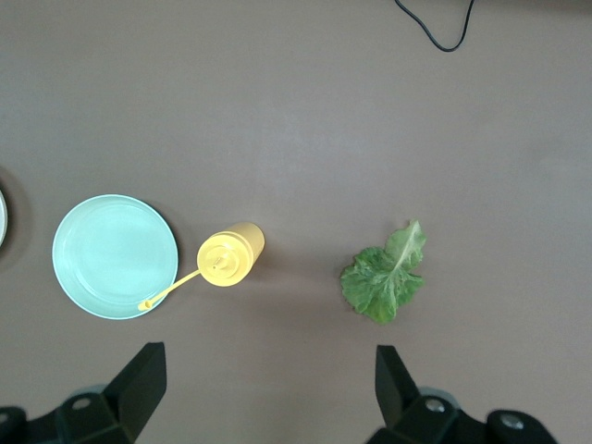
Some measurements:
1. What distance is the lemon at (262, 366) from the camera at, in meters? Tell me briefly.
The camera can't see the lemon from here.
2. Between pixel (403, 225) and pixel (352, 48), what's the distance, in meters? Tell me briefly.
The estimated distance from pixel (352, 48) to pixel (403, 225) is 0.287 meters.
3. Locate the lettuce leaf and estimate the distance from the camera (meters).
(384, 274), 0.563 meters
4. Camera-to-yellow squeeze bottle at (232, 258) range, in meters? Answer in a sentence.
The camera depth at the yellow squeeze bottle at (232, 258) is 0.405 meters.
5. Point to the brown table.
(296, 121)
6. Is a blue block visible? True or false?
False
